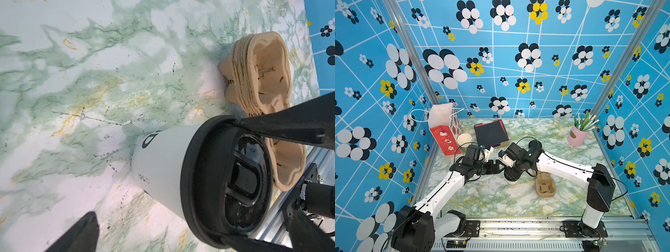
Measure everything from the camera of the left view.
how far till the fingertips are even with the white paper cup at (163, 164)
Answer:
6.6 centimetres
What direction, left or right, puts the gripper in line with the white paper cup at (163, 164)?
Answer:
left
